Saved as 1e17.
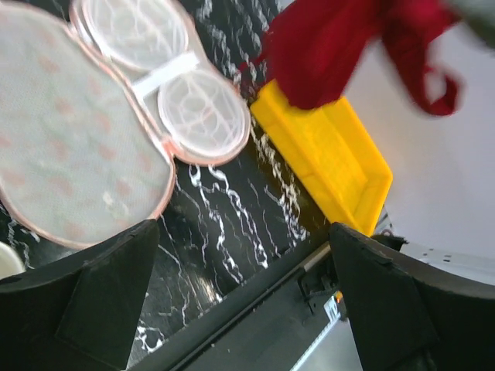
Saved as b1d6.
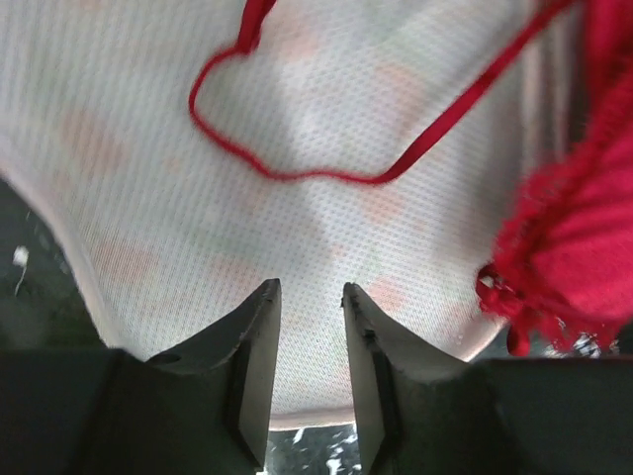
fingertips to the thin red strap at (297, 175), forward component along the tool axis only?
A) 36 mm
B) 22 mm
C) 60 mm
A) 36 mm
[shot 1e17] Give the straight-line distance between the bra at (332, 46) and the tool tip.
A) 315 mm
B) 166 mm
B) 166 mm
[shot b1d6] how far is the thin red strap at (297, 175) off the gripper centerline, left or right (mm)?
left 6 mm
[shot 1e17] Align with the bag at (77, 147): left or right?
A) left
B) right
A) left
